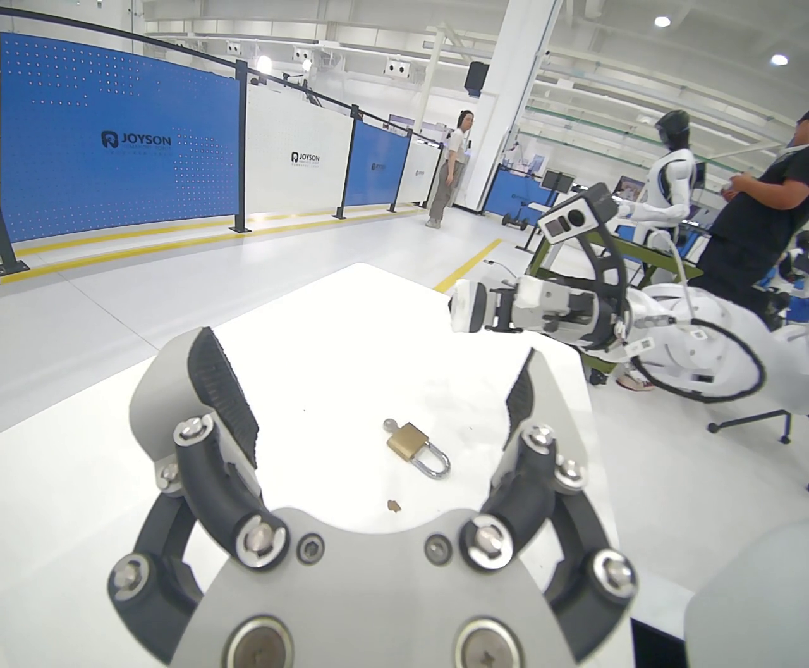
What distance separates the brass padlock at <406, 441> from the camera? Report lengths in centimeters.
35.6 centimeters.
